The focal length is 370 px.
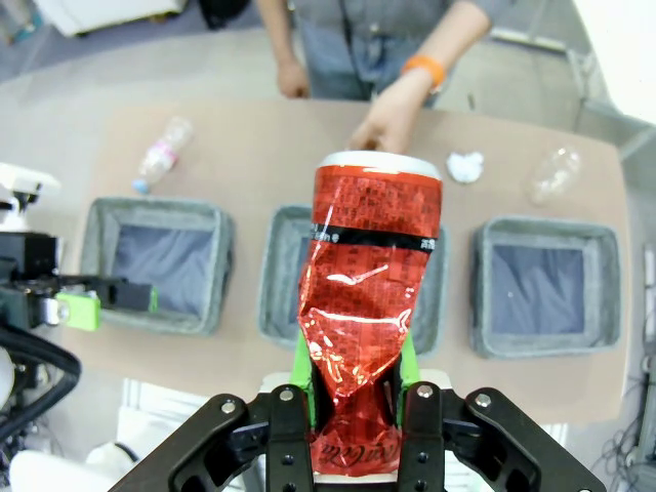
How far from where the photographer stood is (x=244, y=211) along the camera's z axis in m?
0.69

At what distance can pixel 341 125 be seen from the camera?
0.71 metres

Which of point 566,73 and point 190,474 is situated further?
point 566,73

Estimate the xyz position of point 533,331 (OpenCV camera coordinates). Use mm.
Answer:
(373, 138, 598)

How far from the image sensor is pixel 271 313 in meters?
0.62

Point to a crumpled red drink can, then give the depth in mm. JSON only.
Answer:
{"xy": [369, 297], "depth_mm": 135}

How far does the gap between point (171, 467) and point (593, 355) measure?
0.76 metres

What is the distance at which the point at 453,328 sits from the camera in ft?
2.03

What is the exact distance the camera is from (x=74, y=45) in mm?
2050

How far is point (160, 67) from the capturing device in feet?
6.12

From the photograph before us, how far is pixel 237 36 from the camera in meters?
1.84

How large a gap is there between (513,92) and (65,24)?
111.89 inches

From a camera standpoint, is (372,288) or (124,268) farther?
(124,268)

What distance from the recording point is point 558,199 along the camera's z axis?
2.125 feet

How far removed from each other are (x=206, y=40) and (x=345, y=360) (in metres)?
2.27

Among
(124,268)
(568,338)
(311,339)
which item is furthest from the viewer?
(124,268)

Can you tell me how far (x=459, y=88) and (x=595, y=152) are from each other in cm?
114.8

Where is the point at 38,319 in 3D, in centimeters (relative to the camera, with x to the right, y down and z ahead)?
(-19.9, 4.5, 20.4)
